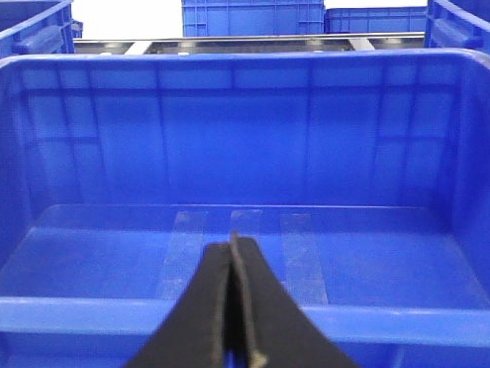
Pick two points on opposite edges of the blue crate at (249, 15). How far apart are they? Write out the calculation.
True size ≈ 42.1 cm
Opposite edges: (184, 17), (323, 13)
Size in pixels = √((323 − 184)² + (17 − 13)²) = 139 px
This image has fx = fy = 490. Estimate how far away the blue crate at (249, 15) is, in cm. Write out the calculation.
Depth = focal length × true size / size in pixels = 490 × 42.1 / 139 = 148.4 cm
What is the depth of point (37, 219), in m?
0.490
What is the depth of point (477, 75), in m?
0.401
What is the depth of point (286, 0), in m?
1.459
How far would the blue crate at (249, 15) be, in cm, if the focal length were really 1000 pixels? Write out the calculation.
Depth = focal length × true size / size in pixels = 1000 × 42.1 / 139 = 302.9 cm
